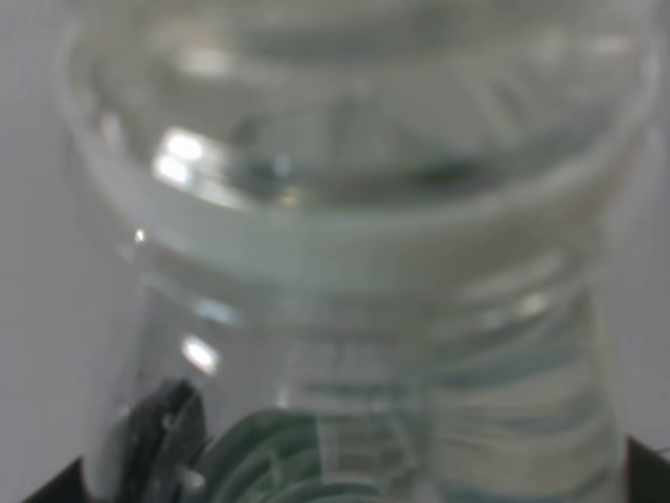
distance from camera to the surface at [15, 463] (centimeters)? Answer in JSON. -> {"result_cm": 27.1}
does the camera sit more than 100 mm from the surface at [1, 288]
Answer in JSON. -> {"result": true}
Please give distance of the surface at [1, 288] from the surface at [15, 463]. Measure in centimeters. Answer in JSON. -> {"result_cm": 7.6}
